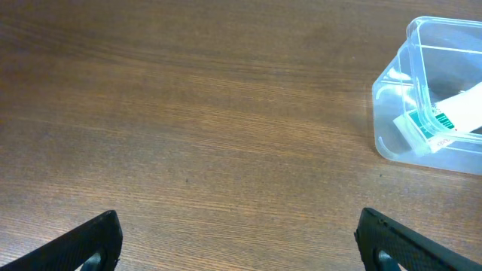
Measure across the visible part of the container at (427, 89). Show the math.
Physical size: about 16.1 cm
Edge pixels: (427, 16), (427, 165)
Size in the image = 165 - 16 = 149 px
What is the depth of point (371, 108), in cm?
31.8
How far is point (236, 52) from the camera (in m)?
0.34
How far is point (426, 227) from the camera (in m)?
0.27
